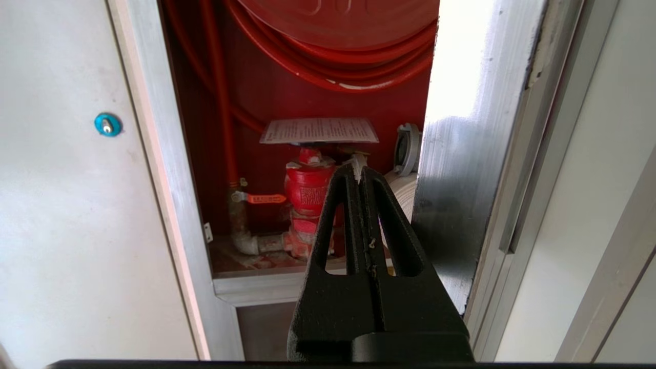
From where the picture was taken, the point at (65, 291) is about 34 inches away.
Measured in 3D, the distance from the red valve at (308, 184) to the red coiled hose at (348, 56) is 9 inches.
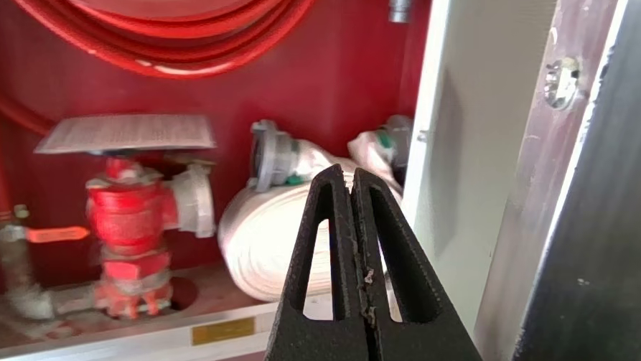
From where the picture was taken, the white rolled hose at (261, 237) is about 27 inches away.
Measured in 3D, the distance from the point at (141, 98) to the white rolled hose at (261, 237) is 10 inches.
